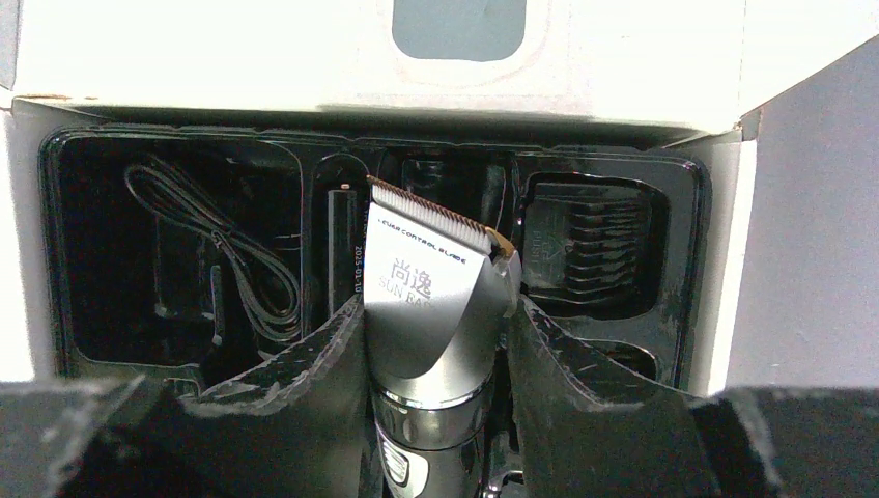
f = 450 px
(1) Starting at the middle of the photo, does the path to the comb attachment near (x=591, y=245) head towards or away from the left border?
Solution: away from
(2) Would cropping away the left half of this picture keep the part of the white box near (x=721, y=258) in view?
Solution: yes
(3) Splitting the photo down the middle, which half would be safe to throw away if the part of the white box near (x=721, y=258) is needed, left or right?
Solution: left
